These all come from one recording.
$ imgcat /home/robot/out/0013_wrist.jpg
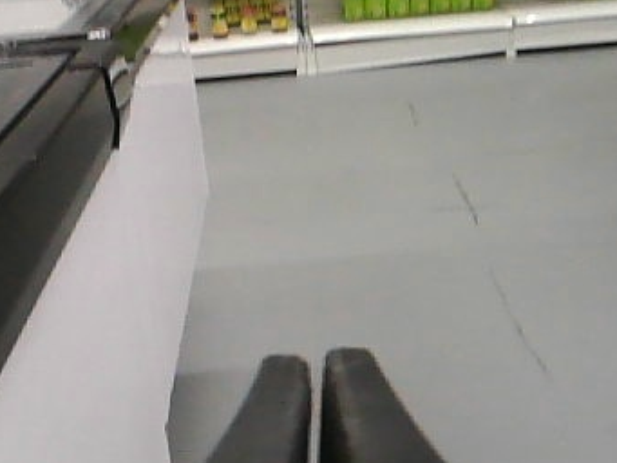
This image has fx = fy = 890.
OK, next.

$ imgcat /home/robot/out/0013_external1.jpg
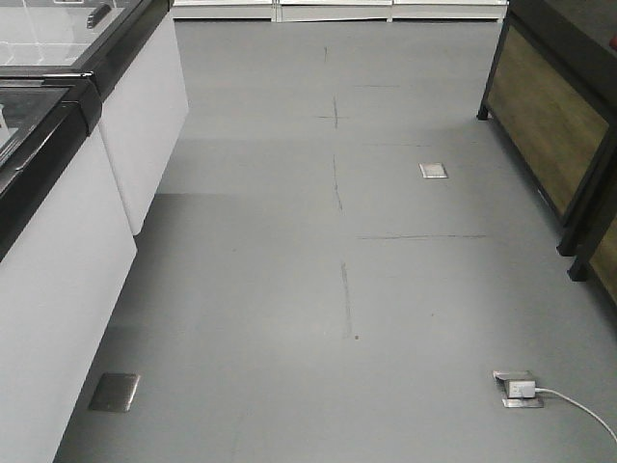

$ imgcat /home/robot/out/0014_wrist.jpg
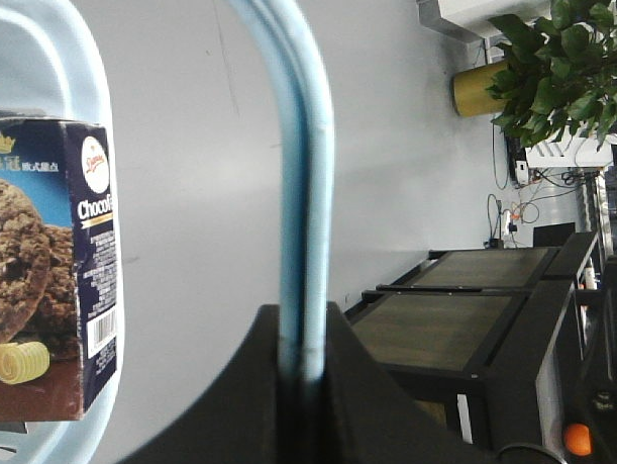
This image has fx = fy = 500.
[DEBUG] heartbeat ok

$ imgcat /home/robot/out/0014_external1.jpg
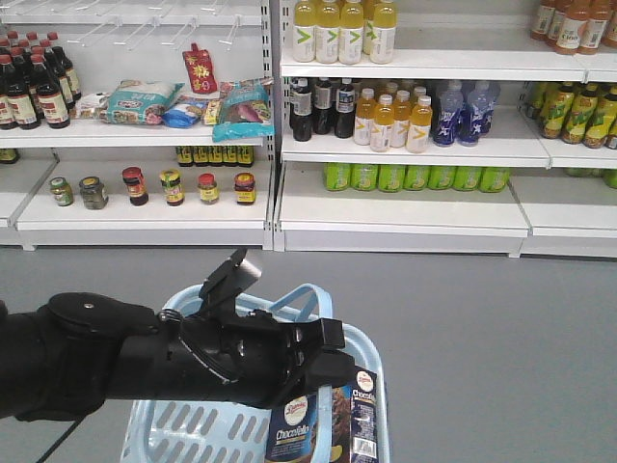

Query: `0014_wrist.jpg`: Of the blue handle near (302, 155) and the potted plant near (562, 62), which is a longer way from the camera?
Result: the potted plant
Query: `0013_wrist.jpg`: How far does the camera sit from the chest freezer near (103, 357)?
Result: 0.82m
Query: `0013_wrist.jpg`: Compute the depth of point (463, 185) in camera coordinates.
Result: 2.65m
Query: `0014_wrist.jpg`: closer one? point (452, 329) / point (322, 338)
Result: point (322, 338)
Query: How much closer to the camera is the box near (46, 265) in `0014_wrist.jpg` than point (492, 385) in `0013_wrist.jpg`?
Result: 1.56m
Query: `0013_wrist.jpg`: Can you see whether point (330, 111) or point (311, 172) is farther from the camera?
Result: point (330, 111)
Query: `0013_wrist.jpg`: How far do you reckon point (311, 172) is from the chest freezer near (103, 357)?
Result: 2.04m
